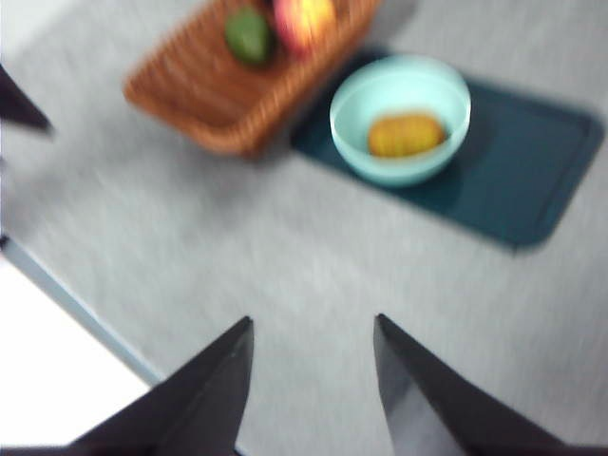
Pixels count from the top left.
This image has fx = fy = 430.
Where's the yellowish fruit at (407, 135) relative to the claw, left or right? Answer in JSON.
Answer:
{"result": "right"}
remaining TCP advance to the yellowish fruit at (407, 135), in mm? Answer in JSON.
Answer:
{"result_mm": 278}
